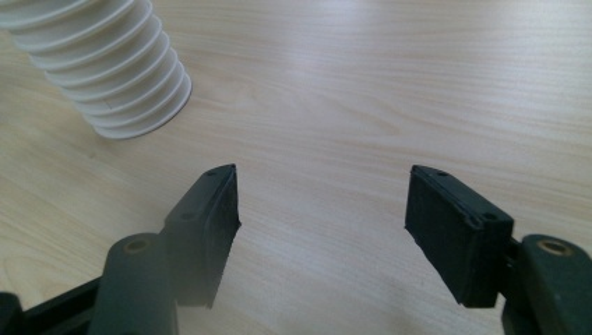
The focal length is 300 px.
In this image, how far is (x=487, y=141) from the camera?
17.2 cm

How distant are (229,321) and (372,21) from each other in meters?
0.26

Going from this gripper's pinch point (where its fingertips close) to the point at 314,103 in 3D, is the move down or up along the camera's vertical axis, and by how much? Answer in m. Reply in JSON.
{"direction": "up", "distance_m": 0.052}

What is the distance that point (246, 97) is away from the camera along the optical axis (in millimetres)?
239

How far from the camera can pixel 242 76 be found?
0.26m

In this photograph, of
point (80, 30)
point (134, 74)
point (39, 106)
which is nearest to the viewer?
point (80, 30)

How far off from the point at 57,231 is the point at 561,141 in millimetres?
300

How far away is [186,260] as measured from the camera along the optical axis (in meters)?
0.07

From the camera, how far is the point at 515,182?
154 millimetres

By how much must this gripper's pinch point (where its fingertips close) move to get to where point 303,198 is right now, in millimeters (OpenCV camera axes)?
(-4, 11, 59)

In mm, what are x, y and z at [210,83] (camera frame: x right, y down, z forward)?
(-73, -72, 260)

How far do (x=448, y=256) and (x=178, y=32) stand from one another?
0.35 meters

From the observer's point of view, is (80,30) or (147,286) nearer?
(147,286)

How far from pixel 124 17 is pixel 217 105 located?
8.1cm

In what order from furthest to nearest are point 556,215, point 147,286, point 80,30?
point 80,30 > point 556,215 > point 147,286

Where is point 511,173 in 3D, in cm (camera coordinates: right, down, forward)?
(11.3, 0.3, 15.7)

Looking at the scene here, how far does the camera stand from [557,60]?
0.20 metres

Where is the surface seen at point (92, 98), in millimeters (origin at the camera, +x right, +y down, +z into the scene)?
(-136, -46, 202)

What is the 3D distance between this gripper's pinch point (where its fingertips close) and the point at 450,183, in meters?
0.04

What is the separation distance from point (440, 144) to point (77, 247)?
0.22 meters

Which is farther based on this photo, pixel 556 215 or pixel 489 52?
pixel 489 52

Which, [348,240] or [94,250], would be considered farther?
[94,250]

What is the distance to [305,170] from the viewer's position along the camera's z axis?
0.600ft

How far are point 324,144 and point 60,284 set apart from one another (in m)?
0.17

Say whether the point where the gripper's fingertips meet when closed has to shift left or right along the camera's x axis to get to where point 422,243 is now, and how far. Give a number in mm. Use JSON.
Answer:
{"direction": "right", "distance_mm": 30}

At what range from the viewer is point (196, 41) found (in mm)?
312

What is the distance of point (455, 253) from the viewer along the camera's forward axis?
74 millimetres
